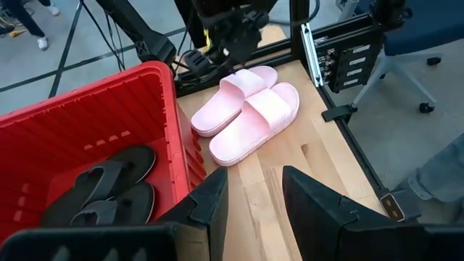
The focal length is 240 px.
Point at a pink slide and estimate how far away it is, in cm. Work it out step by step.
Location: (239, 85)
Edges: (194, 128), (265, 66)
Apparent size = √((265 - 194)² + (128 - 66)²) = 94 px
Actual size ≈ 23.7 cm
Distance = focal length · actual size / apparent size = 240 · 23.7 / 94 = 60.5 cm
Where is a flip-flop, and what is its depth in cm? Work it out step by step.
Location: (117, 174)
Edges: (41, 219), (153, 151)
Apparent size = √((153 - 41)² + (219 - 151)²) = 131 px
Actual size ≈ 28.9 cm
Distance = focal length · actual size / apparent size = 240 · 28.9 / 131 = 52.9 cm
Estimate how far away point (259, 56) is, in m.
0.659
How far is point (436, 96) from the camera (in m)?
1.359
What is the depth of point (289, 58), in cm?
63.3
